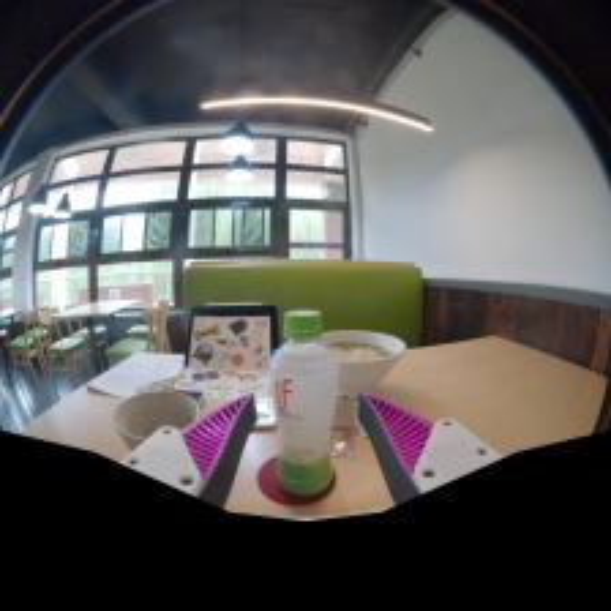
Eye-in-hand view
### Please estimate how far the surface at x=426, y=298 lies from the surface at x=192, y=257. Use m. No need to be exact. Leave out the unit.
2.7

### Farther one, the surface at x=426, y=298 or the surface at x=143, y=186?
surface at x=143, y=186

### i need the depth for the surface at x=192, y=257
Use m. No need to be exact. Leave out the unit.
2.8

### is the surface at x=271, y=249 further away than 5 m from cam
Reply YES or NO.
NO

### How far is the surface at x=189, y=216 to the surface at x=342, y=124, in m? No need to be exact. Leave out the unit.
2.6

